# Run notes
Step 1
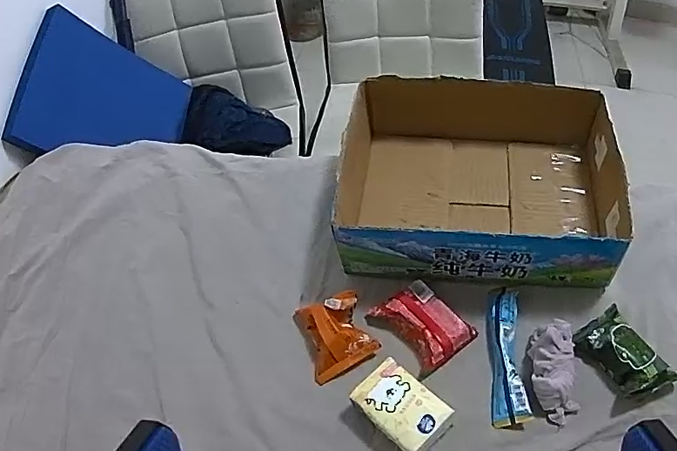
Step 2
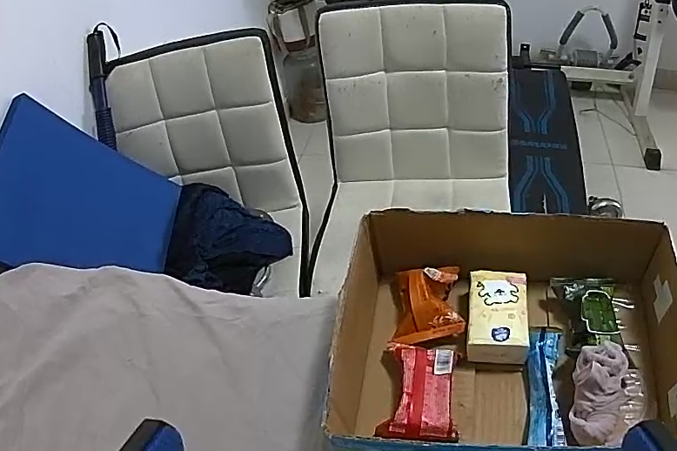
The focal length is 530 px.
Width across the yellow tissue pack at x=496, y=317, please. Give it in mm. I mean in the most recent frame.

67

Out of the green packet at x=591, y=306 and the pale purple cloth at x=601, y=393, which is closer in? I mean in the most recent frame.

pale purple cloth

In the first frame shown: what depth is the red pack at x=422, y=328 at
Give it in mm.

572

